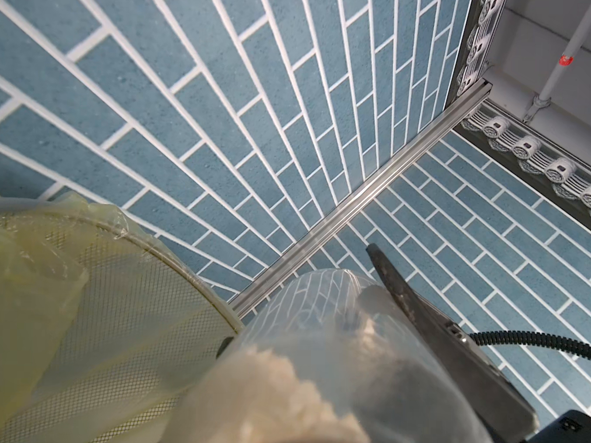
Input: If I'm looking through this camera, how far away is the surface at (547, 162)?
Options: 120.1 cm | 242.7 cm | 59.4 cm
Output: 59.4 cm
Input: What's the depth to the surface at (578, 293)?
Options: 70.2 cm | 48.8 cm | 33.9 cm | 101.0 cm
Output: 48.8 cm
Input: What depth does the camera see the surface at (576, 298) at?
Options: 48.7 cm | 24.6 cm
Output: 48.7 cm
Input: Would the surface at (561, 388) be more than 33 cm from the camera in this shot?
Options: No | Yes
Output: Yes
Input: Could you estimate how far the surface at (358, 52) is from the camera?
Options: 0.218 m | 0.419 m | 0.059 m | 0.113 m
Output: 0.419 m
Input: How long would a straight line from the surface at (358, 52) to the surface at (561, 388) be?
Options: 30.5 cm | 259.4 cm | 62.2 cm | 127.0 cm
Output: 62.2 cm
